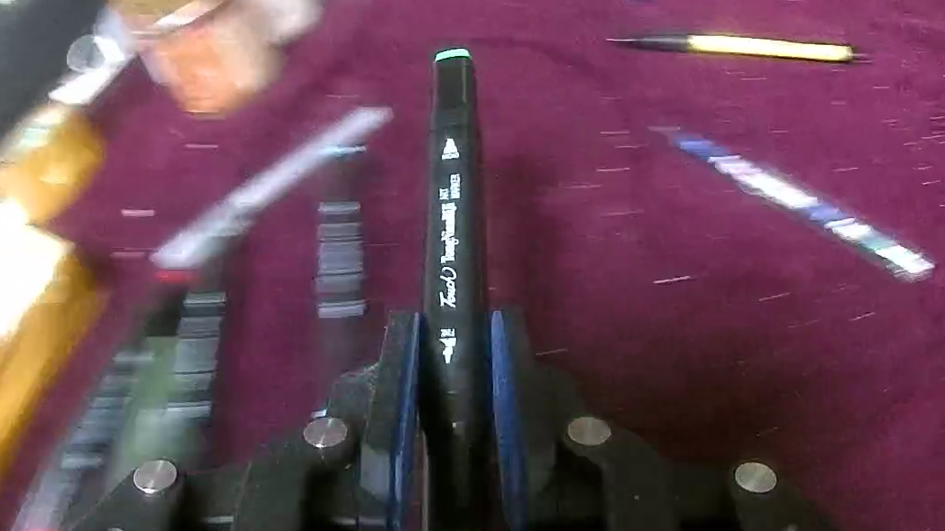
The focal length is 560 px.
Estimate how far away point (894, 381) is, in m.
0.13
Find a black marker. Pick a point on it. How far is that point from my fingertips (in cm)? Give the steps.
Where the fingertips would meet: at (449, 337), depth ≈ 12.9 cm
Black marker: at (454, 396), depth ≈ 10.4 cm
Ahead = object depth - fingertip depth = 10.4 - 12.9 = -2.5 cm
Right of the fingertips ≈ 0.1 cm
Down from the fingertips ≈ 0.5 cm
Straight-line distance = sqrt(ahead^2 + right^2 + down^2) = sqrt((-2.5)^2 + 0.1^2 + 0.5^2) = 2.6 cm
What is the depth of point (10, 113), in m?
1.00
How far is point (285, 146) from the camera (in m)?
0.32
